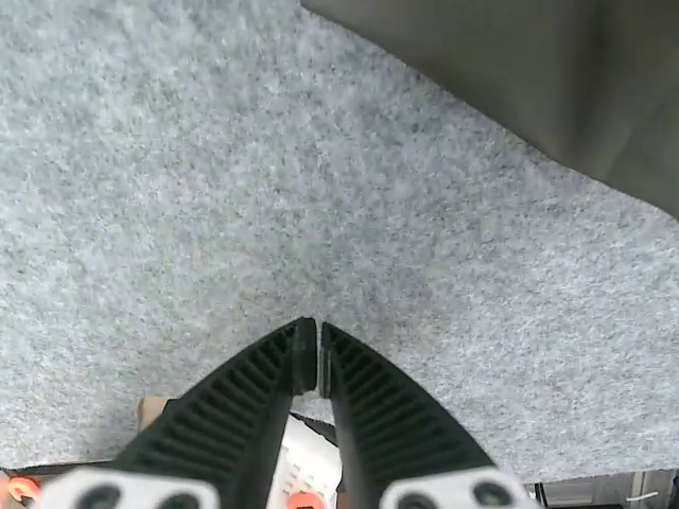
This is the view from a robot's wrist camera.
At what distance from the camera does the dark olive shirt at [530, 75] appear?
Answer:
The dark olive shirt at [530, 75] sits about 15.5 centimeters away.
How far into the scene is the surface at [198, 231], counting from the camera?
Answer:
I'd estimate 19.7 centimeters.
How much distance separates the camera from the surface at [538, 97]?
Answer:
The camera is 15.8 centimeters from the surface at [538, 97].
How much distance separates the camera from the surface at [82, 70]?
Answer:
Estimated at 16.5 centimeters.
